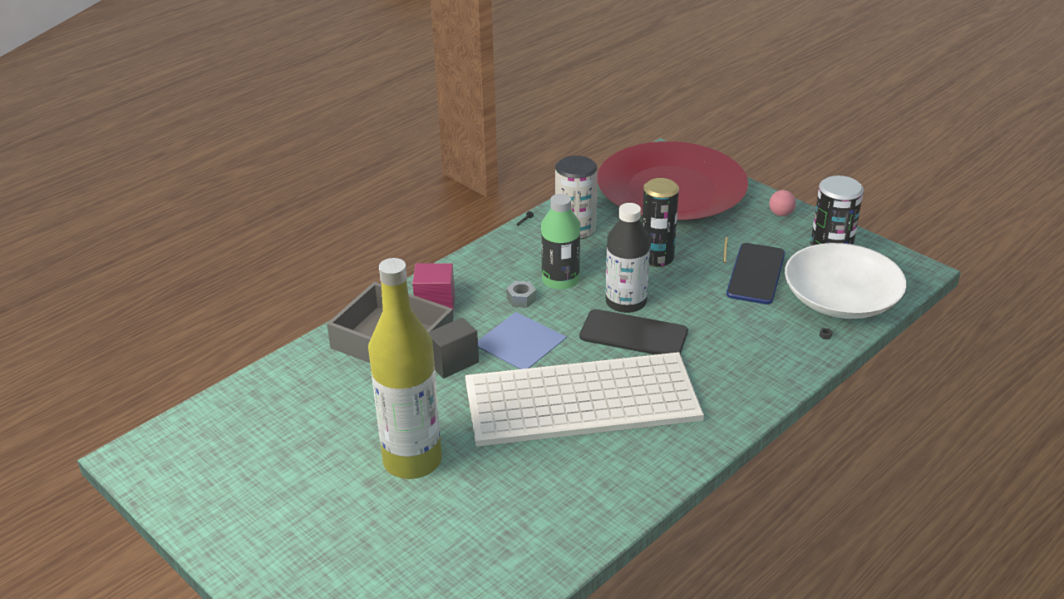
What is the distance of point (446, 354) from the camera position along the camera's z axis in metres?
1.62

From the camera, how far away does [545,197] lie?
11.145 feet

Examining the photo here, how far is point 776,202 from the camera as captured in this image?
75.93 inches

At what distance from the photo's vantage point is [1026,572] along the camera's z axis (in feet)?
7.52

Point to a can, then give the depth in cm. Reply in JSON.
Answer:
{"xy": [837, 210], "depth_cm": 178.7}

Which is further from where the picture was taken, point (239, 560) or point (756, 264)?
point (756, 264)

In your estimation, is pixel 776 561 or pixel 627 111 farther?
pixel 627 111

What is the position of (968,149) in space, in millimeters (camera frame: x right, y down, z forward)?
(1319, -453, 3581)

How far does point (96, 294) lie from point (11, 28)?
1659mm

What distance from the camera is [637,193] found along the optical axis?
2.01 metres

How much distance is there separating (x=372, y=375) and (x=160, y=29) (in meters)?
3.35

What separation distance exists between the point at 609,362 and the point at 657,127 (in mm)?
2188

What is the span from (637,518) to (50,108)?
3.11 meters

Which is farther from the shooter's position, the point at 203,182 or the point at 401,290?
the point at 203,182

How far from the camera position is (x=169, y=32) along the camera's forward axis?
433.6 centimetres

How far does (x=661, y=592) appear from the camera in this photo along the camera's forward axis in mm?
2265

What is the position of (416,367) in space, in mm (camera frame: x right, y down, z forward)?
(-134, 79, 1385)

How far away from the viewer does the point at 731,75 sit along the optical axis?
399.6 cm

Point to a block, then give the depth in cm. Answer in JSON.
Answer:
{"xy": [435, 283], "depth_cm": 171.2}
